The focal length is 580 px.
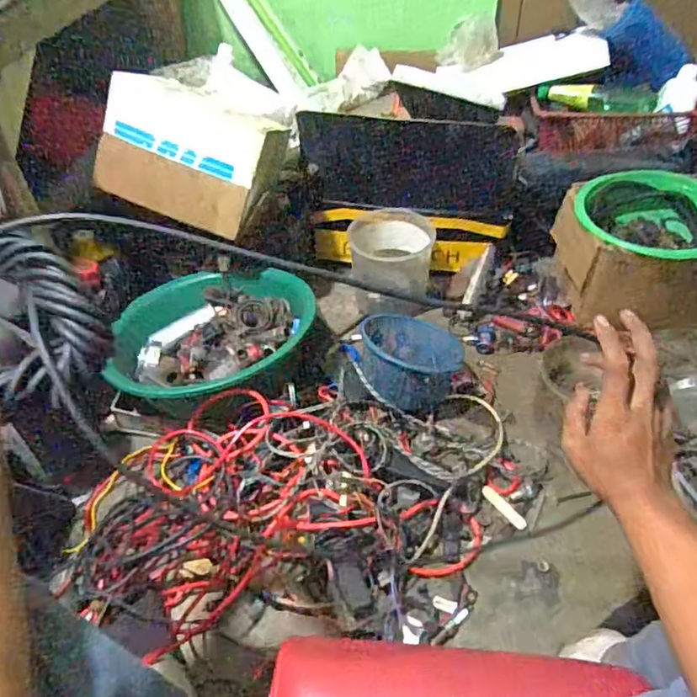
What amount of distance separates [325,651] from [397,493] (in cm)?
31.1

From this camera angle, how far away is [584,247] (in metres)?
1.026

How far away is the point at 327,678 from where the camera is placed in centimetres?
54.6

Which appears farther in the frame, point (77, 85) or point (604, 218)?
point (604, 218)

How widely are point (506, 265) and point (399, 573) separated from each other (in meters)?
0.633

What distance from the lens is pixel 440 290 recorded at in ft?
3.850

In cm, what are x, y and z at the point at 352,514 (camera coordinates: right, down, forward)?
(0.5, 23.5, 82.5)

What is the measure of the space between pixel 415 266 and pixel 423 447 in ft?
1.262

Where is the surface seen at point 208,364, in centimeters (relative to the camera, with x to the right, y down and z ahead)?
(-21.3, 2.5, 88.7)

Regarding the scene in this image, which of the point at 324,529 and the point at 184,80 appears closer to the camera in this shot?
the point at 324,529

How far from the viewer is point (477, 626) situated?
747 mm

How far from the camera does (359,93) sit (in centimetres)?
122.4

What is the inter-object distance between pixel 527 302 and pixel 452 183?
0.877 ft

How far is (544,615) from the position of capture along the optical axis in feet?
2.497

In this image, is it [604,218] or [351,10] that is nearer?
[604,218]

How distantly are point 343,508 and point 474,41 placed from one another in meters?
0.894

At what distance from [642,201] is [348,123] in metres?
0.550

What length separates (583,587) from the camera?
0.771m

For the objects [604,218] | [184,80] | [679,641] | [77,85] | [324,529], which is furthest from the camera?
[184,80]

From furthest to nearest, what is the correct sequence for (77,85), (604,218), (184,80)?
(184,80) → (604,218) → (77,85)

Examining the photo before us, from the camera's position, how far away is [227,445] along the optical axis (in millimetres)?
865

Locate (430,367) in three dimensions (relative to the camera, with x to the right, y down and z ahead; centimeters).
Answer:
(14.1, 3.3, 100.3)

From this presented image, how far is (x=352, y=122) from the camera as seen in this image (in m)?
1.090
